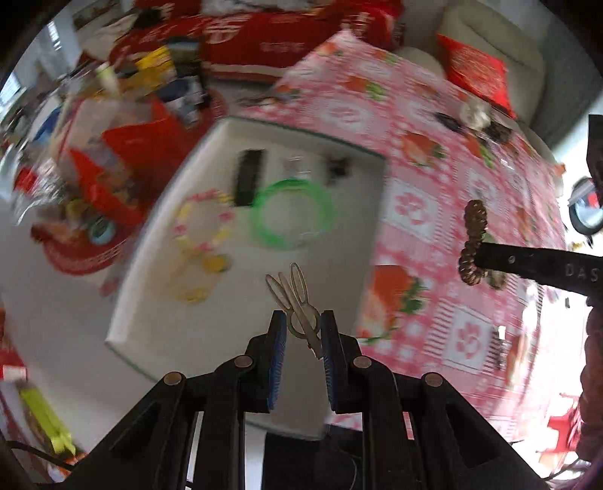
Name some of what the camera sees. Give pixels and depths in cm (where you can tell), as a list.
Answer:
- cream sofa (486, 41)
- table (433, 158): 29.1 cm
- bead bracelet (203, 222)
- green bangle (292, 215)
- red cushion (476, 74)
- metal clip (297, 305): 13.0 cm

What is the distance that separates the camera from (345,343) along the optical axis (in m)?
0.09

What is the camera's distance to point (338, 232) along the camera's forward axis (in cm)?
23.2

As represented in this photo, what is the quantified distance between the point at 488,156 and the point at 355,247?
38.5cm

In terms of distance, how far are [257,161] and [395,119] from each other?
0.24 metres

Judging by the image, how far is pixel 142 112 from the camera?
15.06 inches

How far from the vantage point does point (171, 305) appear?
0.19 meters

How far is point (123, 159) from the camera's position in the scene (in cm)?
32.4

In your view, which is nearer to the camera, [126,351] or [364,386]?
[364,386]

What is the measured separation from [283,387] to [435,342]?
0.16 metres

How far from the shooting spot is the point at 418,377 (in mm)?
198

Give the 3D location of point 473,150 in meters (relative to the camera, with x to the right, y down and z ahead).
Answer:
(0.319, -0.202, 0.318)

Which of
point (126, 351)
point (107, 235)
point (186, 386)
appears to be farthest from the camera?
point (107, 235)

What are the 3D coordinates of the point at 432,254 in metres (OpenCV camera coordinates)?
(0.148, -0.003, 0.240)

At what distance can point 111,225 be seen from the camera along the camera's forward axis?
1.280 feet

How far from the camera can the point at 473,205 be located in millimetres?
137

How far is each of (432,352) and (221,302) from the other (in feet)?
0.72

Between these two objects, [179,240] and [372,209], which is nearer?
[179,240]
